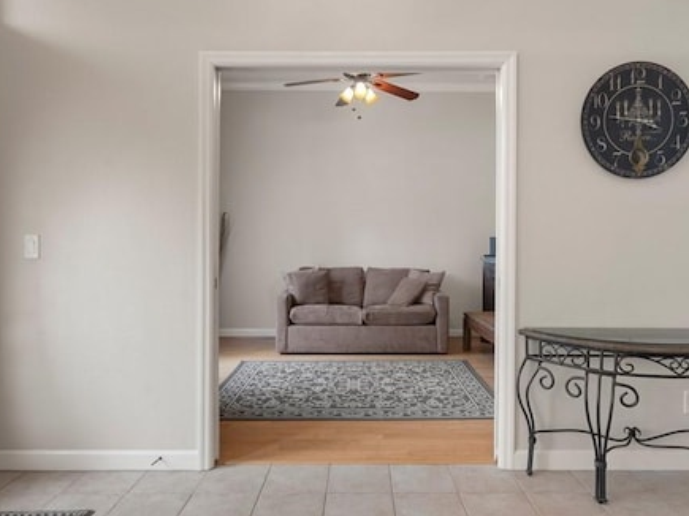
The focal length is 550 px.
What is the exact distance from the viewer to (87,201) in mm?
2893

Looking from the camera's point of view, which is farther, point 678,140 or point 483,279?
point 483,279

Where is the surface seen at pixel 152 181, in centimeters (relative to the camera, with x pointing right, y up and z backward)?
(-100, 40, -288)

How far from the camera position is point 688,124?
9.08 ft

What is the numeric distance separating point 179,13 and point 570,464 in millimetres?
3119

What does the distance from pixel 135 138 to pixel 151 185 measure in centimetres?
26

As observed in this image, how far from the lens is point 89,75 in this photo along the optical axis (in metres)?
2.87

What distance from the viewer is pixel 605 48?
9.17 ft

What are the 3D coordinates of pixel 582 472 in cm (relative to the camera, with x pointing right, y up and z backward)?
(123, -111, -281)

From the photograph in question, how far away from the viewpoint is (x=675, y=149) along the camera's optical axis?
2.77 m

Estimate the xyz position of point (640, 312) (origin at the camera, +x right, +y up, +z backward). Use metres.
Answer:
(1.56, -0.29, -2.83)

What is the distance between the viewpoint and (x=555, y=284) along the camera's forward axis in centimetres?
284

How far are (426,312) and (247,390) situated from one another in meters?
2.15

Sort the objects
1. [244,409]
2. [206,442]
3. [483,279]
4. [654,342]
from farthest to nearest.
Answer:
[483,279], [244,409], [206,442], [654,342]

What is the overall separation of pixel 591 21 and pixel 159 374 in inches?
115

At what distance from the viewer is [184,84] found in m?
2.87

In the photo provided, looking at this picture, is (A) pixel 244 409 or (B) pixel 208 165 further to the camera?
(A) pixel 244 409

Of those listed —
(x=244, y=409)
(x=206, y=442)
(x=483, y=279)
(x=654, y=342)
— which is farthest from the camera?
(x=483, y=279)

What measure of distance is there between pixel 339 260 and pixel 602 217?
13.6ft

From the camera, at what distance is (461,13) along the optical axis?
2.82 metres

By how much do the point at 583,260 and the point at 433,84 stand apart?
4256mm

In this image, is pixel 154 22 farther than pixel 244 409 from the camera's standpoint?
No

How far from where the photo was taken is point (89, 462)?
2.91 m
